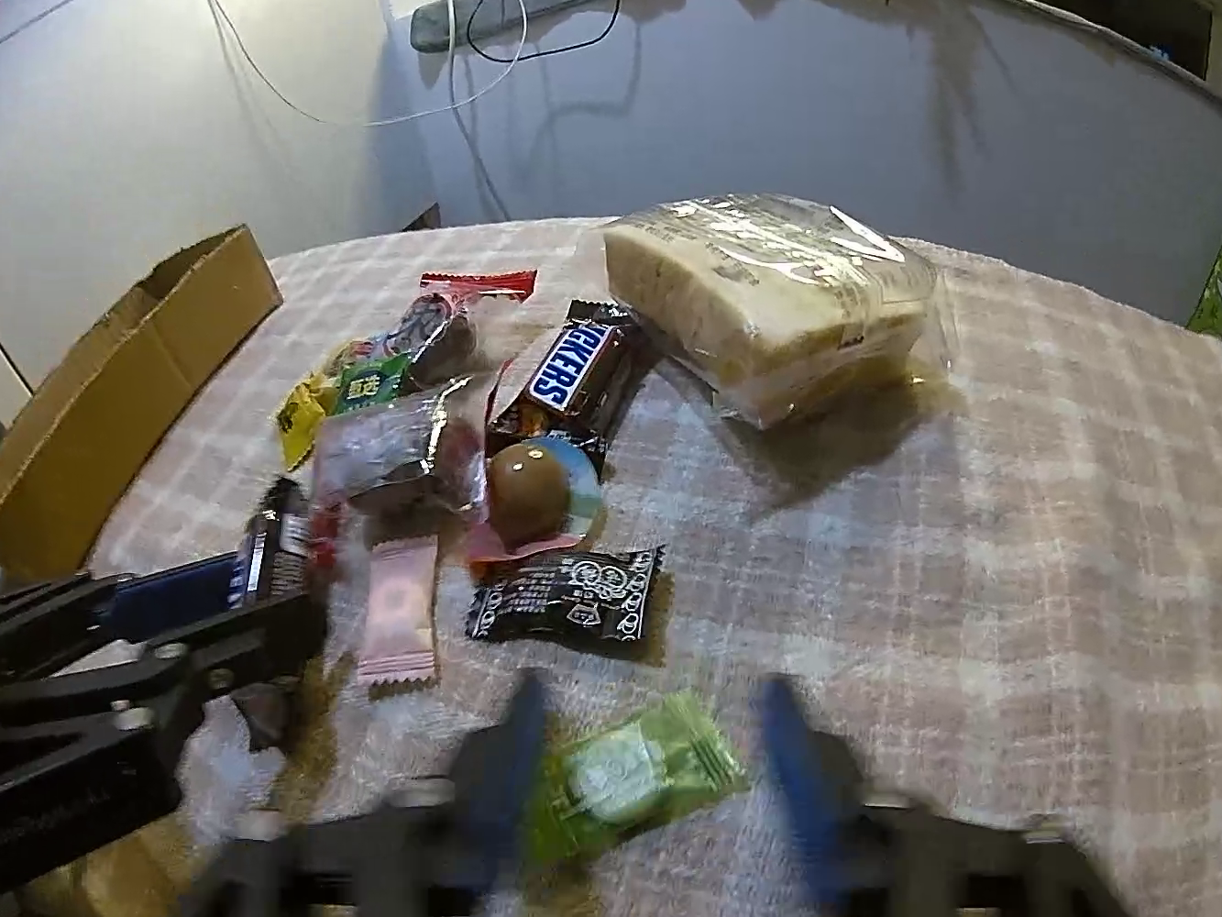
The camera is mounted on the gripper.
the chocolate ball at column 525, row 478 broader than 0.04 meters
No.
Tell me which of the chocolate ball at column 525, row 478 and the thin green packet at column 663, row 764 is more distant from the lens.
chocolate ball
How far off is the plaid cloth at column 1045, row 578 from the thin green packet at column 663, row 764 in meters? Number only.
0.119
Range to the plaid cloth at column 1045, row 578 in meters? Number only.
0.134
